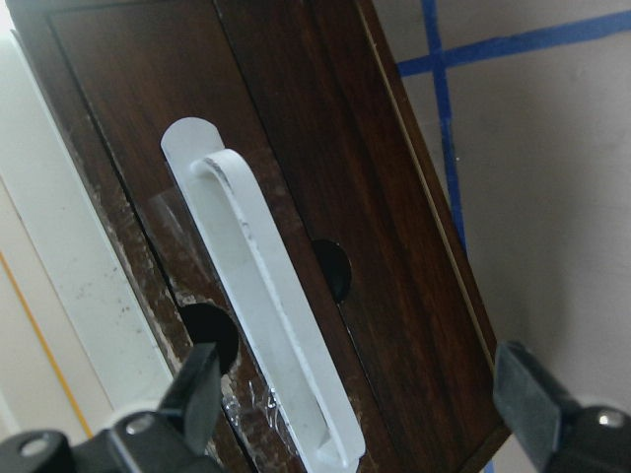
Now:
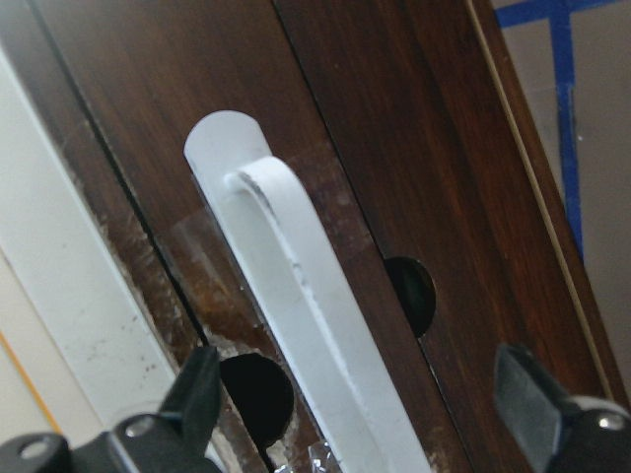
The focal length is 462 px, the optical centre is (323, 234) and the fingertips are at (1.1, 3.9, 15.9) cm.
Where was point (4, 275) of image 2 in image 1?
[15, 224]
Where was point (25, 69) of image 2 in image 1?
[44, 74]
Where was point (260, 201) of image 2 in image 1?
[219, 177]
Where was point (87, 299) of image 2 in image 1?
[79, 250]
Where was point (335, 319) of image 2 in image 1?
[276, 272]
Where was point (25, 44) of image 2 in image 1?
[45, 57]
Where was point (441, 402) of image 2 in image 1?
[355, 356]
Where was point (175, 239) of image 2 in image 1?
[151, 209]
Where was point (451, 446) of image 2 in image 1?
[363, 393]
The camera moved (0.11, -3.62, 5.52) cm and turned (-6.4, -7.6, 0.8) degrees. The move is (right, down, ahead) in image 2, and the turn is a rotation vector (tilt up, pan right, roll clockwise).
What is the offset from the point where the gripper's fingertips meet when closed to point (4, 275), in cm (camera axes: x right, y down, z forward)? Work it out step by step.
Same point in image 1: (15, 224)
Lens distortion: small
Without the rotation = (15, 224) rotated by (6.4, 7.6, -0.8) degrees = (94, 178)
Parallax in y = 178 − 275 = -97 px
Pixels from centre = 178 − 234 = -56 px
Depth = (focal length × move down − pixels from centre × move ahead) / parallax = (462 × (-3.62) − (-56) × 5.52) / (-97) = (-1672.44 − (-309.12)) / (-97) = -1363.32 / (-97) = 14.1 cm
Right of the camera = (x − centre x) × depth / focal length = (4 − 323) × 14.1 / 462 = -9.7 cm
Down from the camera = (y − centre y) × depth / focal length = (275 − 234) × 14.1 / 462 = 1.3 cm
From the fingertips = (right, down, depth) − fingertips = (-9.7, 1.3, 14.1) − (1.1, 3.9, 15.9) = (-10.8, -2.6, -1.8) cm
Between the fingers? no
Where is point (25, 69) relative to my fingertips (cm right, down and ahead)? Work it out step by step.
Same point in image 1: (44, 74)
Lens distortion: small
Without the rotation = (44, 74) rotated by (6.4, 7.6, -0.8) degrees = (109, 31)
Parallax in x = 109 − 25 = 84 px
Pixels from centre = 109 − 323 = -214 px
Depth = (focal length × move right − pixels from centre × move ahead) / parallax = (462 × 0.11 − (-214) × 5.52) / 84 = (50.82 − (-1181.28)) / 84 = 1232.1 / 84 = 14.7 cm
Right of the camera = (x − centre x) × depth / focal length = (25 − 323) × 14.7 / 462 = -9.5 cm
Down from the camera = (y − centre y) × depth / focal length = (69 − 234) × 14.7 / 462 = -5.2 cm
From the fingertips = (right, down, depth) − fingertips = (-9.5, -5.2, 14.7) − (1.1, 3.9, 15.9) = (-10.6, -9.1, -1.2) cm
Between the fingers? no
